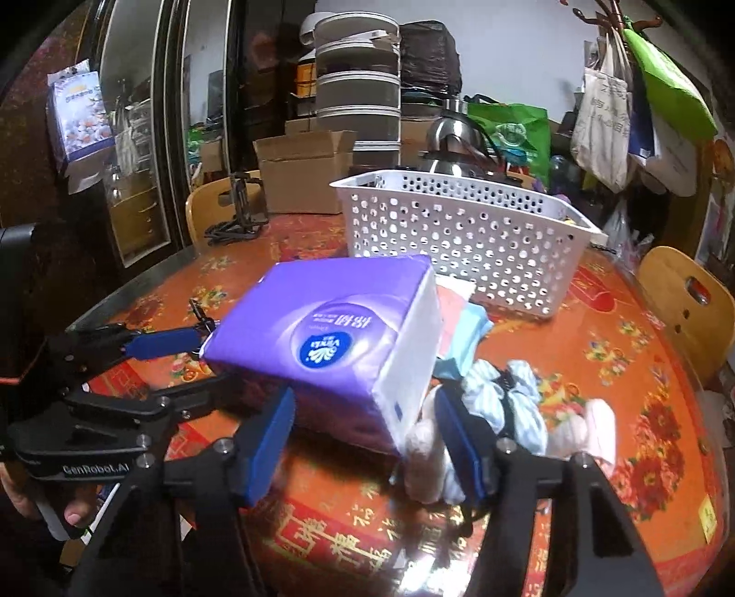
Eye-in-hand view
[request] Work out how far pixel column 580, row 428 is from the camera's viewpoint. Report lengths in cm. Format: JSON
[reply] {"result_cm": 10.2}
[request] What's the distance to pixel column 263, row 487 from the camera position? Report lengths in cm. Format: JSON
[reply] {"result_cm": 7.1}
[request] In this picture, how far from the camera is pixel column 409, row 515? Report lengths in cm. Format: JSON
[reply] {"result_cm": 13.4}
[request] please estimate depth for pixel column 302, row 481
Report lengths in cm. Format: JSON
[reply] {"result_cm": 15.3}
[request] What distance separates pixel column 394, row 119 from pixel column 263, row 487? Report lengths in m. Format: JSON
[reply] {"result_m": 0.809}
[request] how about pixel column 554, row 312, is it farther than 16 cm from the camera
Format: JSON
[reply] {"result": true}
